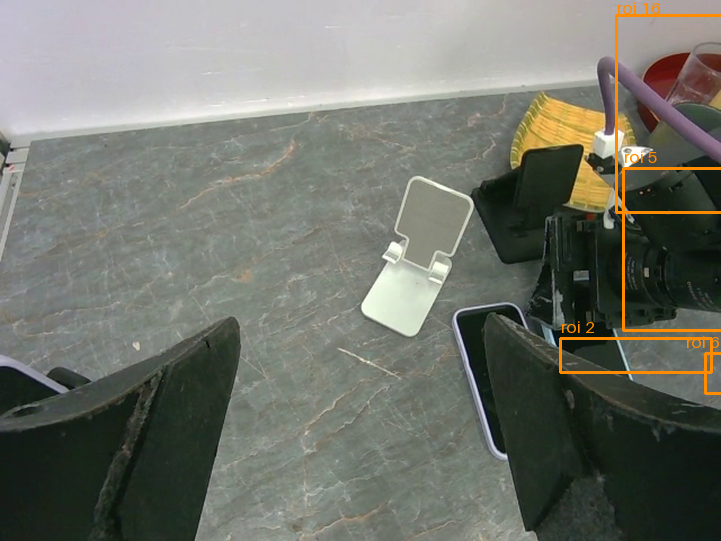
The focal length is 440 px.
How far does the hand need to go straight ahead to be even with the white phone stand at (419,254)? 8.7 inches
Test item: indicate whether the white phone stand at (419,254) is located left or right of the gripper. Right
